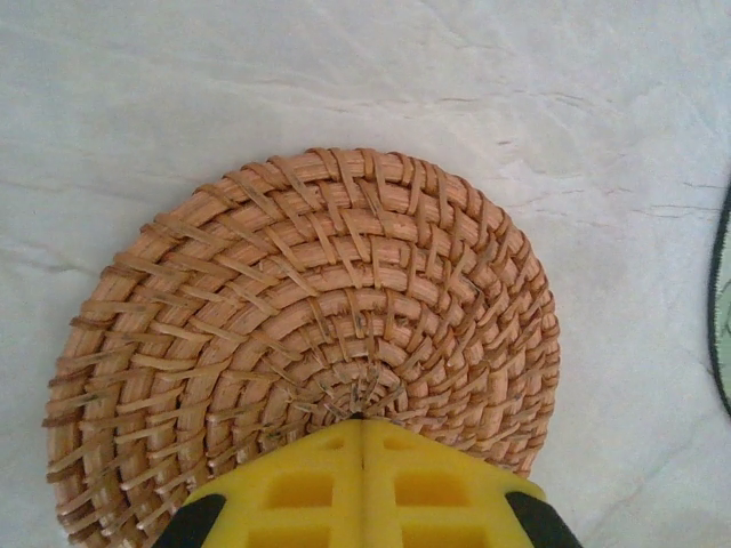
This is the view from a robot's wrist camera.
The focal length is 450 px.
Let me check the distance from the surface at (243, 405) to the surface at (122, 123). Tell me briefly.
I'd say 5.2cm.
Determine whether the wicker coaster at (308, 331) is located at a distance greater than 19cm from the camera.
no
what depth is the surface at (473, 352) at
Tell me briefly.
That's 9.5cm.
